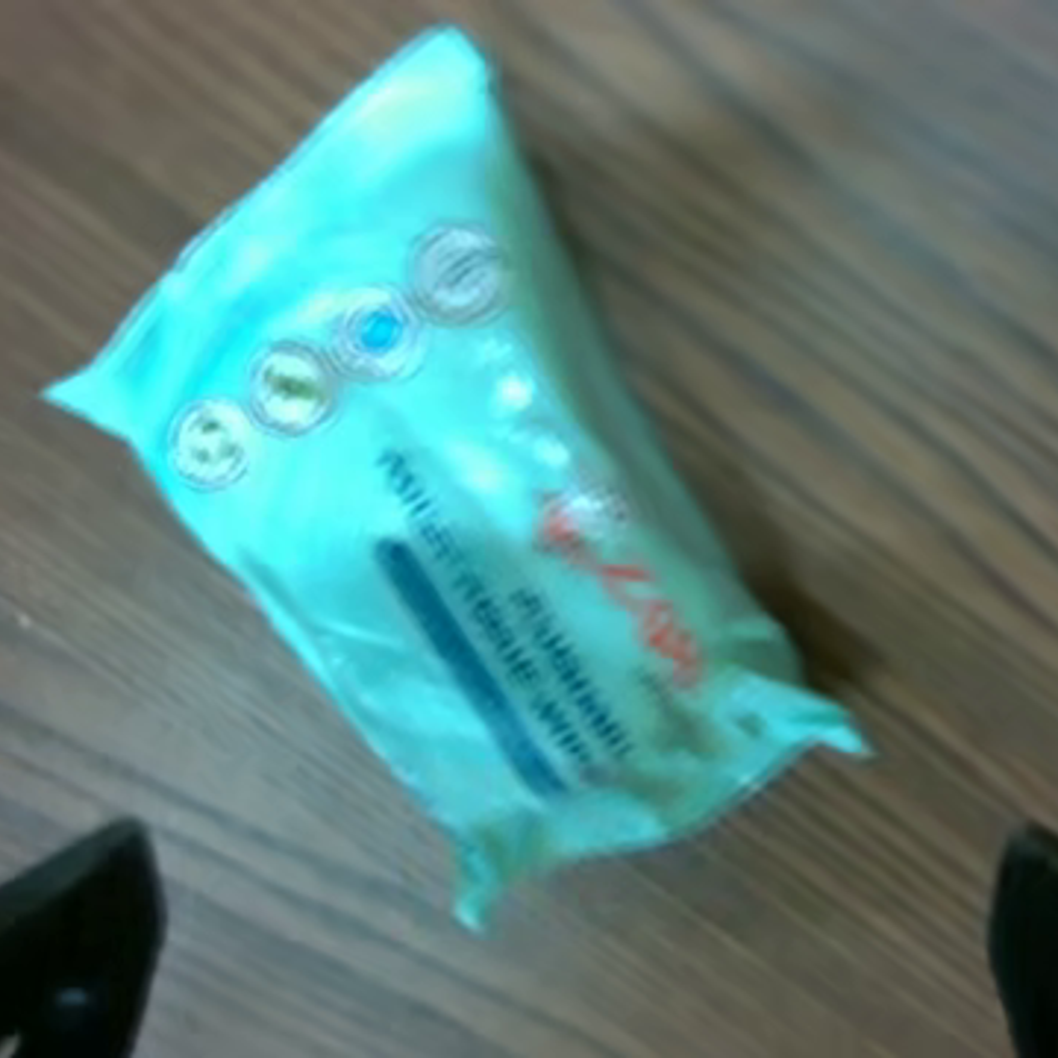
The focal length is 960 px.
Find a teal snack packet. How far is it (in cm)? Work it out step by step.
Pixel: (360, 395)
Edge pixels: (247, 194), (613, 851)
Apparent size = √((613 - 247)² + (851 - 194)²) = 752 px
Real size ≈ 11.7 cm
Depth = focal length · real size / apparent size = 960 · 11.7 / 752 = 14.9 cm
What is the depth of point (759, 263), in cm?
15.4
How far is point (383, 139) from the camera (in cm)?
13.6
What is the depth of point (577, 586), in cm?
14.1
